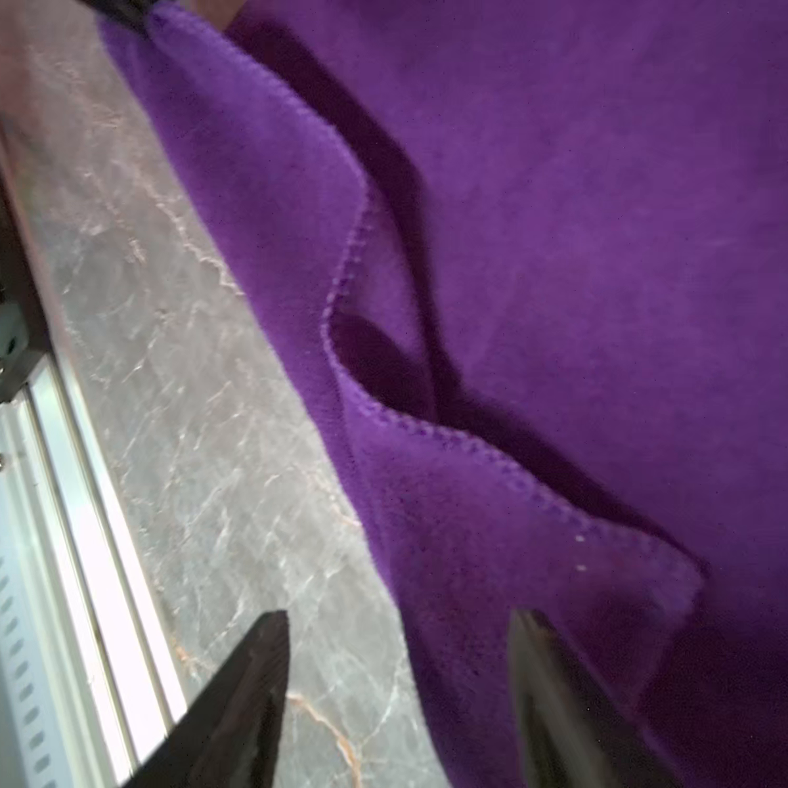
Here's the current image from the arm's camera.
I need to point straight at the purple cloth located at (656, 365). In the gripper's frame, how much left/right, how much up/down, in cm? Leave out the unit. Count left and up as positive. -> (-6.2, 4.5)
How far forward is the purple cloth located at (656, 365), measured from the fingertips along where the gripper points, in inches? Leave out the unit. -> 1.4
